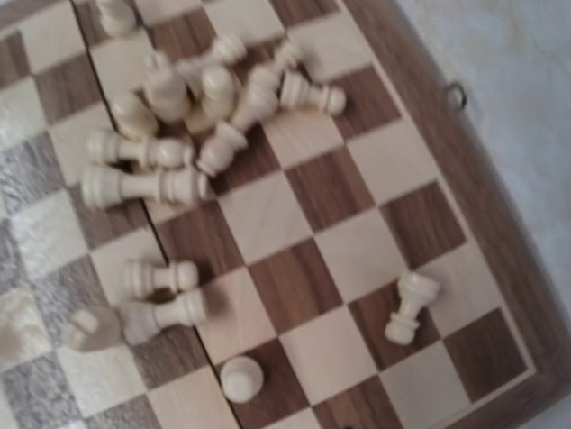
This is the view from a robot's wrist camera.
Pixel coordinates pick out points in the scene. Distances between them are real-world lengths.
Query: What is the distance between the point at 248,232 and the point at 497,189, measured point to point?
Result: Approx. 112 millimeters.
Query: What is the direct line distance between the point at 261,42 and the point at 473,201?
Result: Approx. 119 millimeters.
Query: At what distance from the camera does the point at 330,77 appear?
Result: Approx. 202 millimeters.
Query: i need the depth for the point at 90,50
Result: Approx. 200 millimeters.
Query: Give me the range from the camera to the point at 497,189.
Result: Approx. 195 millimeters.
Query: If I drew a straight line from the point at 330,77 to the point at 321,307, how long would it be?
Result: Approx. 101 millimeters.
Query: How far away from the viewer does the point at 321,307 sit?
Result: Approx. 180 millimeters.
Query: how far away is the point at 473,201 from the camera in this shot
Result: Approx. 193 millimeters.
